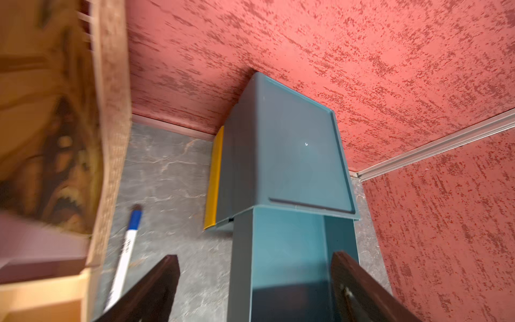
Work out how far left or right the yellow strip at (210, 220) is from the claw. Tell me briefly.
Answer:
About 83 mm left.
What distance along the pointing axis separates the jaws from the yellow strip? Tell me briefly.
Answer:
Roughly 186 mm.
